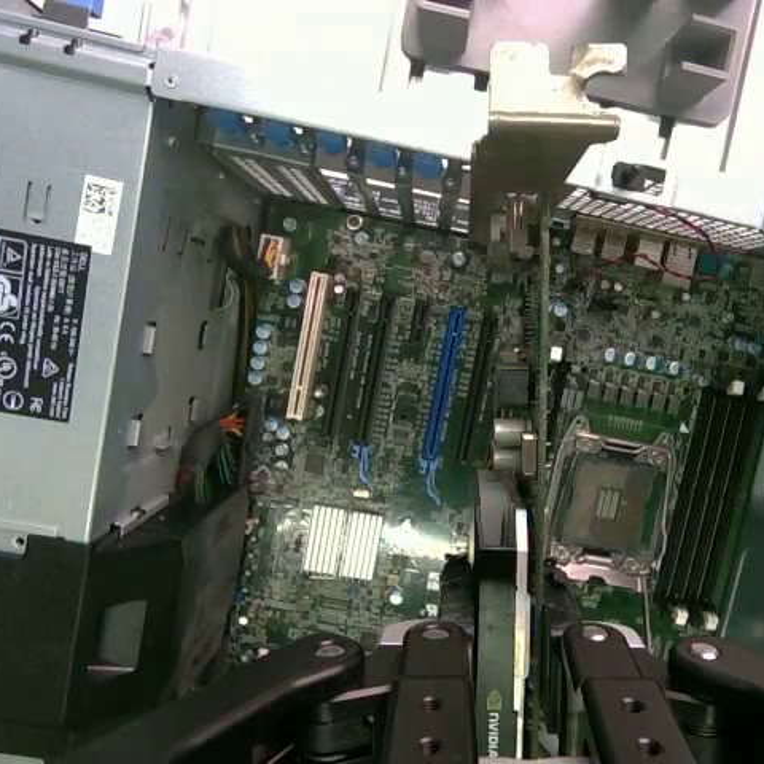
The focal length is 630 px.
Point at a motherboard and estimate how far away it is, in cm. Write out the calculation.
Location: (390, 366)
Edges: (248, 431), (751, 463)
Size in the image = √((751 - 248)² + (463 - 431)²) = 504 px
Actual size ≈ 31.0 cm
Distance from the camera = focal length · actual size / size in the image = 630 · 31.0 / 504 = 38.8 cm
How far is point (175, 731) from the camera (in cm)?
7.7
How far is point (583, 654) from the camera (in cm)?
10.1
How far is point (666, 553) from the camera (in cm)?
39.7
